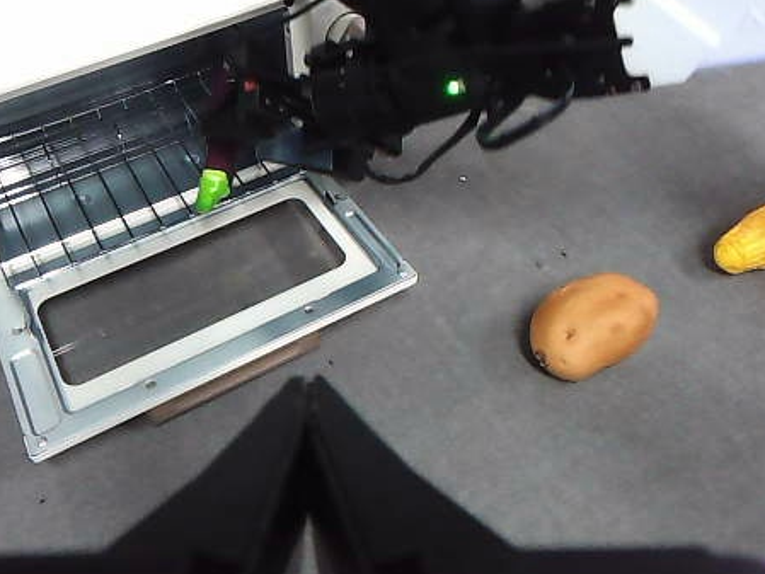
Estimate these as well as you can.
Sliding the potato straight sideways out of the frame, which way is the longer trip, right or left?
left
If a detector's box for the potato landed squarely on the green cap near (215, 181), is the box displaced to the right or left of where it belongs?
left
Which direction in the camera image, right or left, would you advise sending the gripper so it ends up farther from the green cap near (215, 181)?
right
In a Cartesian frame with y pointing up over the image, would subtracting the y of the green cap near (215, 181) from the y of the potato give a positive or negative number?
negative
